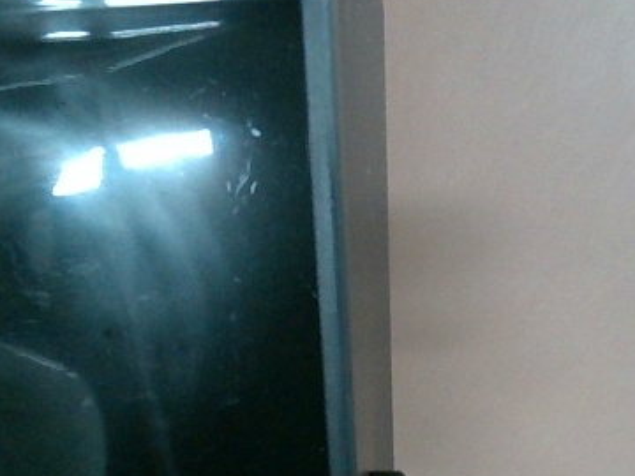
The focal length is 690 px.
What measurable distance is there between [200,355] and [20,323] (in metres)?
0.069

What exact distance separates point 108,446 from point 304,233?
0.110 meters

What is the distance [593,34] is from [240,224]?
0.443ft

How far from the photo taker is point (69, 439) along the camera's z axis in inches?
10.29

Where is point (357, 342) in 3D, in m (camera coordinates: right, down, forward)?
(0.007, 0.017, 0.113)

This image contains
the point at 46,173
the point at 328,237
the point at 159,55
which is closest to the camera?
the point at 328,237

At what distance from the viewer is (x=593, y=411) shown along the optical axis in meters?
0.241

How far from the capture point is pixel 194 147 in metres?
0.231

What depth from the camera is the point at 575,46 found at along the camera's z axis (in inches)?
8.84

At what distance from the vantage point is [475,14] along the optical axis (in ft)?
0.760

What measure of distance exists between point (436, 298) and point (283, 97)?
91 millimetres

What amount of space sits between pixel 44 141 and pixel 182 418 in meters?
0.106

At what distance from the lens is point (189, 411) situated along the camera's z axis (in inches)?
9.76

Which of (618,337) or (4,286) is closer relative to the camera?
(618,337)

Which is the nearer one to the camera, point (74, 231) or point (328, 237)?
point (328, 237)

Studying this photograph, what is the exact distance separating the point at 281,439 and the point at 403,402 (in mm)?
50

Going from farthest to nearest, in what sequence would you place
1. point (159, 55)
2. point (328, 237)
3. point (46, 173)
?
point (46, 173) → point (159, 55) → point (328, 237)

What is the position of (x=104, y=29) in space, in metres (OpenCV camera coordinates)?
(-0.067, -0.067, 0.231)

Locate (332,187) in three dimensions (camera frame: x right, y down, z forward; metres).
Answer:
(0.002, -0.007, 0.099)

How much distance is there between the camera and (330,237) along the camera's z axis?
0.100 metres

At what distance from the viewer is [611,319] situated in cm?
23.5

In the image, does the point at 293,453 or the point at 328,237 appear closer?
the point at 328,237

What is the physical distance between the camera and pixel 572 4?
0.223m
